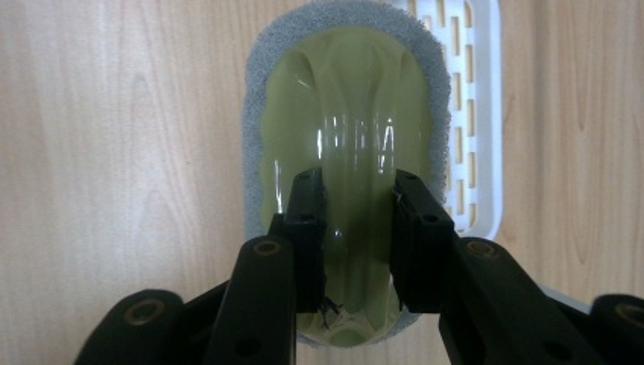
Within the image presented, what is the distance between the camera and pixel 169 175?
0.18 m

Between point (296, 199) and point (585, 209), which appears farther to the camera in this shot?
point (585, 209)

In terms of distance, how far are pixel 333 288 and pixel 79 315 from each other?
0.16m

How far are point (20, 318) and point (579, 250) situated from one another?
1.155ft

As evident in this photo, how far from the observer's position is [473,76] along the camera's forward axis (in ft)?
0.64

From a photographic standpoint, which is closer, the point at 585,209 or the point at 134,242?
the point at 134,242

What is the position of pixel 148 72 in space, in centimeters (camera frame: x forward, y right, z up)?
(16.9, -8.9, 5.7)

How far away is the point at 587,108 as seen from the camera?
0.757ft

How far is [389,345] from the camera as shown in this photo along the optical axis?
0.705 feet

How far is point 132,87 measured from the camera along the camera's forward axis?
16.8 cm

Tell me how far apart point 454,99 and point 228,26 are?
0.13 metres

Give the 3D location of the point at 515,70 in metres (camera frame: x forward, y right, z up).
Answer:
(0.216, 0.128, 0.073)

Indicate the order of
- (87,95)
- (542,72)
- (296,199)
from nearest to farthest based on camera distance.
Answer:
1. (296,199)
2. (87,95)
3. (542,72)

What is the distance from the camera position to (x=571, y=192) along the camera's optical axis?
235mm

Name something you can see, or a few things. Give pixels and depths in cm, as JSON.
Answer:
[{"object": "grey-edged oval sponge scrubber", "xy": [345, 114], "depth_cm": 9.2}, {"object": "white slotted plastic rack", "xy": [479, 120], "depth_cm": 19.6}]

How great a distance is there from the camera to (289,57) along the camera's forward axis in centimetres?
9.7

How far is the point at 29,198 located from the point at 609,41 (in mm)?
369

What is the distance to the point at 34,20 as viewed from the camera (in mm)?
157
